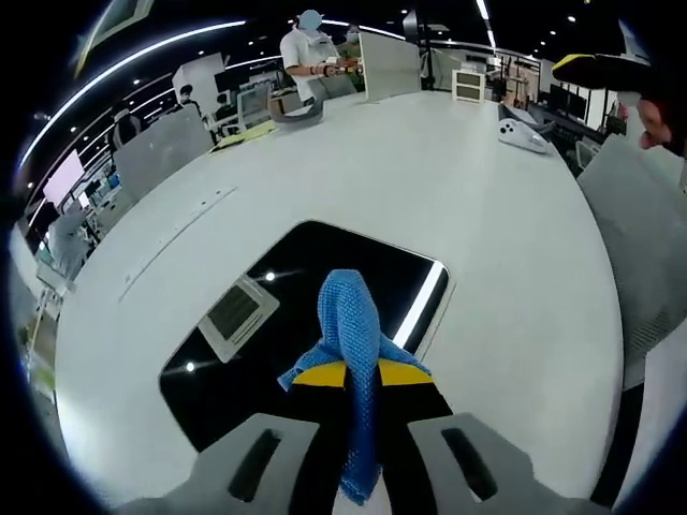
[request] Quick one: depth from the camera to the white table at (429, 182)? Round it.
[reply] Roughly 27 cm from the viewpoint.
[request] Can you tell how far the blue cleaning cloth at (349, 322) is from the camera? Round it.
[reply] It's 12 cm away.
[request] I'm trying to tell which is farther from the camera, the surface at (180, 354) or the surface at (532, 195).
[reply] Probably the surface at (532, 195).
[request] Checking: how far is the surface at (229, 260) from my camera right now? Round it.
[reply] About 22 cm from the camera.
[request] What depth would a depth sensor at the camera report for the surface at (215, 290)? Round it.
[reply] 19 cm, roughly.
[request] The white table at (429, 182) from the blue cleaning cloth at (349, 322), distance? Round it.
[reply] Close to 23 cm.
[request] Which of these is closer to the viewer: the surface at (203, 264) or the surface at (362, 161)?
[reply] The surface at (203, 264) is closer.
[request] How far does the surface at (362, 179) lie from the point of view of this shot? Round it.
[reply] I'd estimate 30 cm.
